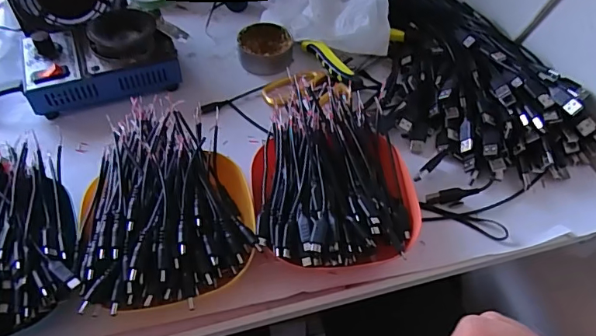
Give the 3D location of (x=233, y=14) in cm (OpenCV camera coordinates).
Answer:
(-8.3, -19.8, 59.5)

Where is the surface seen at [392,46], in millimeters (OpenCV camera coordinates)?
(111, -143, 543)

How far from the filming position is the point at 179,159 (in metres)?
0.386

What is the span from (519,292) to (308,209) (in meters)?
0.429

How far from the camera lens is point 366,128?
1.399 feet

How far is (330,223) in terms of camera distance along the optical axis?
353mm

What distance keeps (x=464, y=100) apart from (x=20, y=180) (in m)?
0.410

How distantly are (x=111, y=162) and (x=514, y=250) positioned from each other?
0.353 m

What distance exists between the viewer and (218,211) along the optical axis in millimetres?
363

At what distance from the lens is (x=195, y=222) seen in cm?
34.8

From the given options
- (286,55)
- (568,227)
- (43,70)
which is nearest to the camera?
(568,227)

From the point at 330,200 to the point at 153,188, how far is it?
0.139 meters

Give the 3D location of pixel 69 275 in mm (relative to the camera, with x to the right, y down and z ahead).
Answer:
(-160, 75, 321)

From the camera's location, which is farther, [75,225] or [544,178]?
[544,178]

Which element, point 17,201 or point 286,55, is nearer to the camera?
point 17,201

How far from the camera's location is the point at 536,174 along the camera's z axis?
17.28 inches

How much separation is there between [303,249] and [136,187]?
0.452 ft

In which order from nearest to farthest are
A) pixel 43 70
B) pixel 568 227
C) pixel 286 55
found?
pixel 568 227
pixel 43 70
pixel 286 55

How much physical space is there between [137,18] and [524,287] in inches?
23.21

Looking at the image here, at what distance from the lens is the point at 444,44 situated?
1.693ft

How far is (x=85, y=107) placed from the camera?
1.576 ft

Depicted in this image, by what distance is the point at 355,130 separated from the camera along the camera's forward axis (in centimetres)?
42.2

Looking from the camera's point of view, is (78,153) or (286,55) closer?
(78,153)
